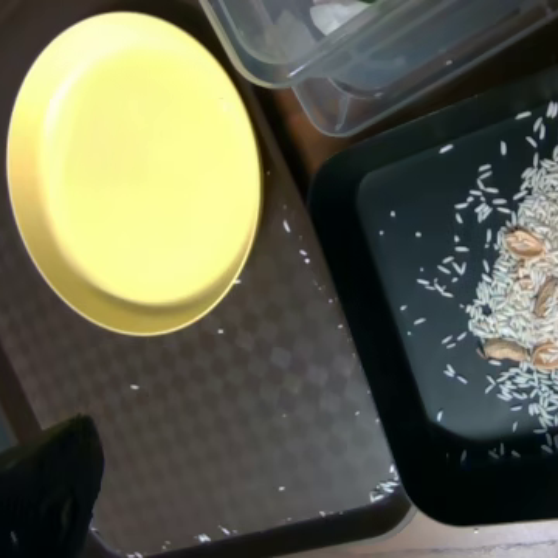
Q: Tapping the black tray at (502, 465) on its right edge sends it which way, away from the centre or toward the centre of the image?
A: Toward the centre.
Q: If the black tray at (502, 465) were slid sideways to the farther side edge of the photo, which edge would it reach, right or left?
A: Left.
